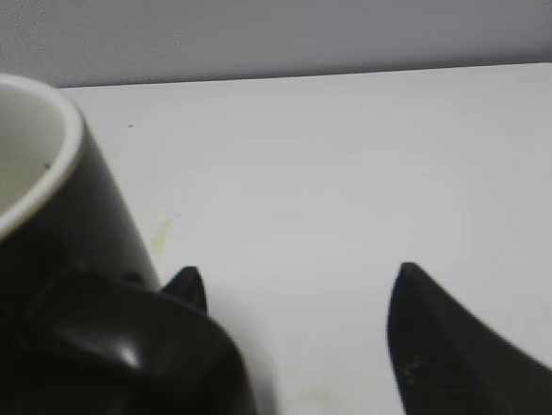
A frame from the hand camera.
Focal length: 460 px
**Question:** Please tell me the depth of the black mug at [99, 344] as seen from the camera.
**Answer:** ~6.3 cm

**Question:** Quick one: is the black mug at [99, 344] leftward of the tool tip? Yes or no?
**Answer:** Yes

